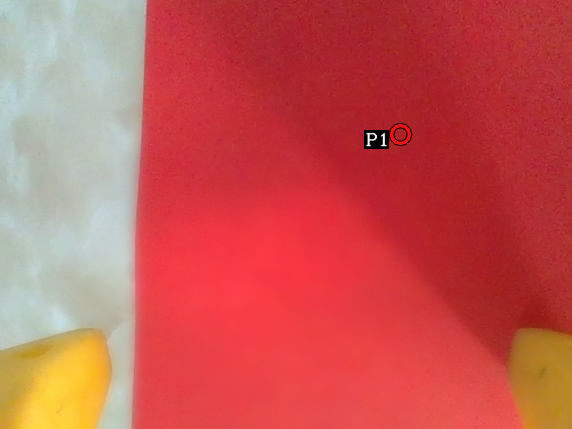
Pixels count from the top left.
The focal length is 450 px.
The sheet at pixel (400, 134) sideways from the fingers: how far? 2.0 cm right
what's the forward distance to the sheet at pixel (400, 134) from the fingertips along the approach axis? 2.6 cm
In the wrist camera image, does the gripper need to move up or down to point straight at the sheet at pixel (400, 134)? up
